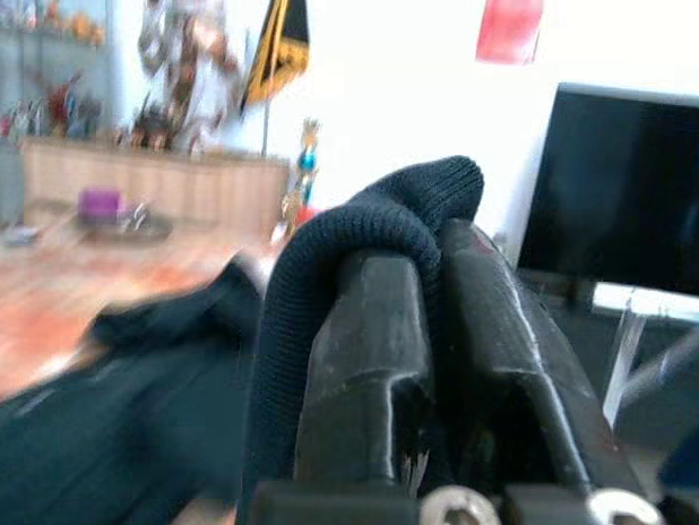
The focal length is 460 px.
farther item, pixel [158, 324] vs pixel [623, 506] - pixel [158, 324]
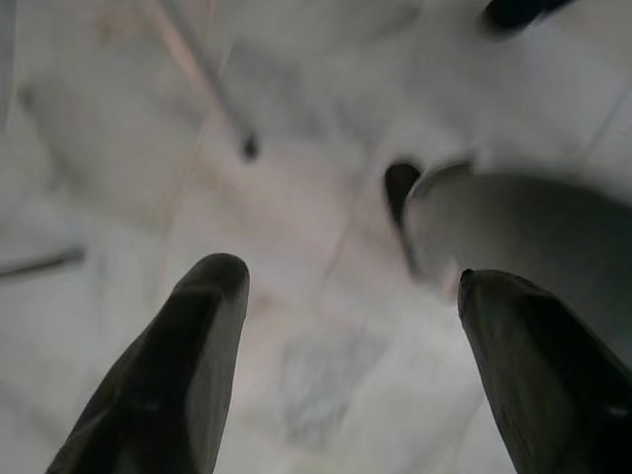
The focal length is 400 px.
farther item, pixel [334, 100] vs pixel [507, 312] - pixel [334, 100]
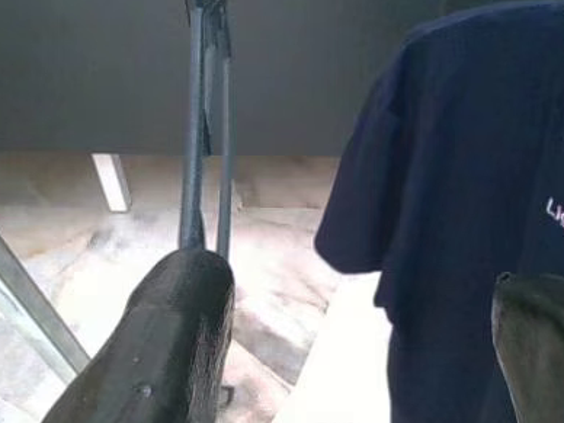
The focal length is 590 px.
farther item, pixel [326, 292] vs pixel [390, 80] - pixel [326, 292]
